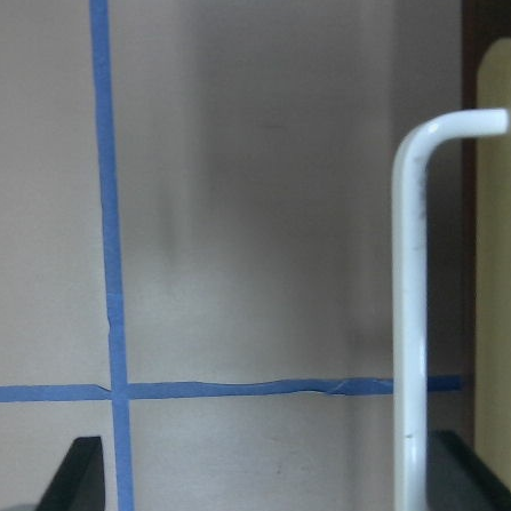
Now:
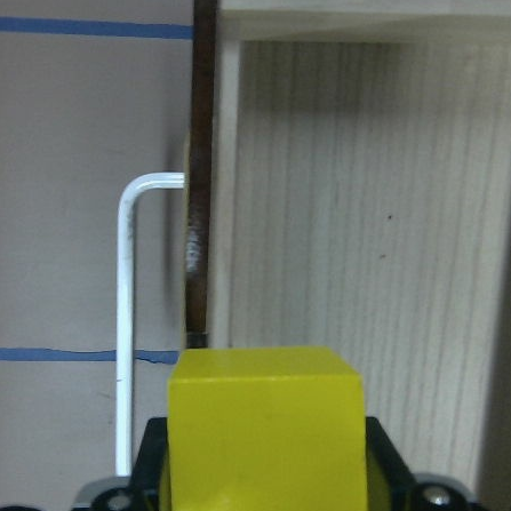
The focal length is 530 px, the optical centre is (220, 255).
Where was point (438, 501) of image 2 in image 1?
on the gripper
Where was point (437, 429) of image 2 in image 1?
out of view
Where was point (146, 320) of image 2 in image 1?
[321, 339]
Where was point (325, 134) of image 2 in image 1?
out of view
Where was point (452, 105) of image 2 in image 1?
out of view
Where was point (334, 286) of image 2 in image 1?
out of view
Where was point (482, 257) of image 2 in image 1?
out of view
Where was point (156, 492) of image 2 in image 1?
on the gripper
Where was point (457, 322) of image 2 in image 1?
out of view
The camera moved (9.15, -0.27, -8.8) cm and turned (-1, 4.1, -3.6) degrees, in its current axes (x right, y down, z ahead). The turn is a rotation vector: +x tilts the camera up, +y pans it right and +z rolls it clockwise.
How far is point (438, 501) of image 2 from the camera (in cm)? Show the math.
Same point in image 1: it moves with the camera, so can't triangulate
Depth by eye ≈ 10.8 cm
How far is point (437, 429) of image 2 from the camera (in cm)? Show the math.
Same point in image 1: out of view, so can't triangulate
Depth by eye ≈ 30.2 cm
